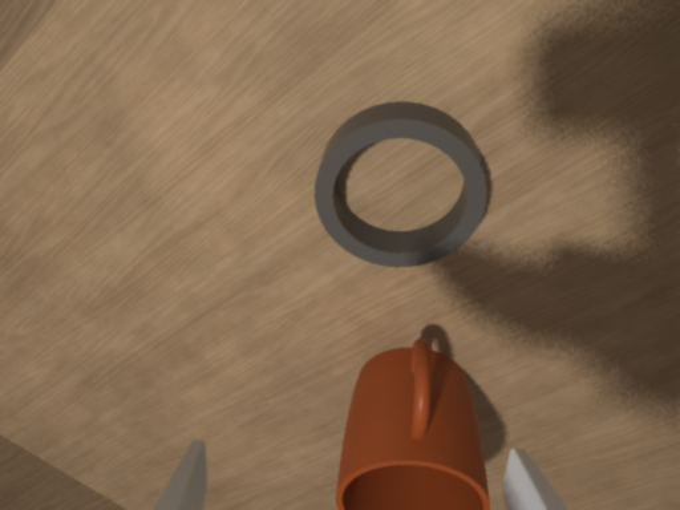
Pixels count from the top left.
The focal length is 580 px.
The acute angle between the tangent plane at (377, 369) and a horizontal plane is 83 deg.
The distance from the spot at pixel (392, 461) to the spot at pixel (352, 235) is 13.9 cm.
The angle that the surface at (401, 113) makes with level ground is 89 deg.
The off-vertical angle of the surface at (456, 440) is 1 deg.
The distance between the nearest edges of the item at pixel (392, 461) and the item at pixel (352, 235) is 5.3 cm.
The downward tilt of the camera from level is 53 deg.
